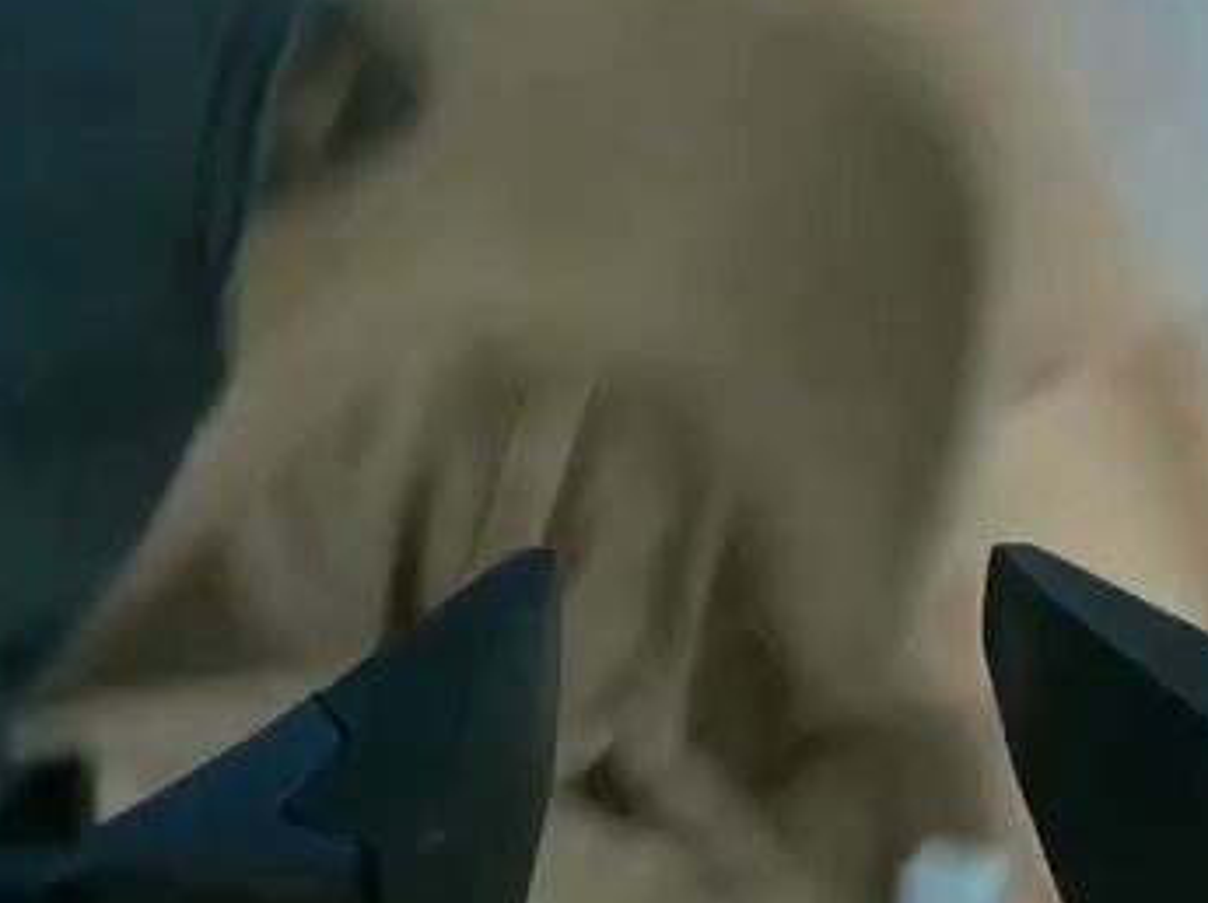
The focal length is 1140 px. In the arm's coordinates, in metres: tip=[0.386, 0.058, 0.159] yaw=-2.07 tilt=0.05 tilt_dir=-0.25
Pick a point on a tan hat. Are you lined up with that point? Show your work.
Tan hat: at (632, 316)
Spot straight below the gripper: (750, 300)
Gap right in the image: about -0.027 m
Gap up in the image: about -0.005 m
Image right, in the arm's axes = (cos(yaw), sin(yaw)) = (cos(-2.07), sin(-2.07)) = (-0.479, -0.878)
Image up, in the arm's axes = (-sin(yaw), cos(yaw)) = (0.878, -0.479)
Move = gap right * image right + gap up * image up = -0.027 * (-0.479, -0.878) + (-0.005) * (0.878, -0.479) = (0.009, 0.026) m
New position = tip + move = (0.386, 0.058) + (0.009, 0.026) = (0.395, 0.084) m
Length of the move = sqrt(0.009^2 + 0.026^2) = 0.028 m
Lined up (within 0.02 m)? 0.028 >= 0.02, so no
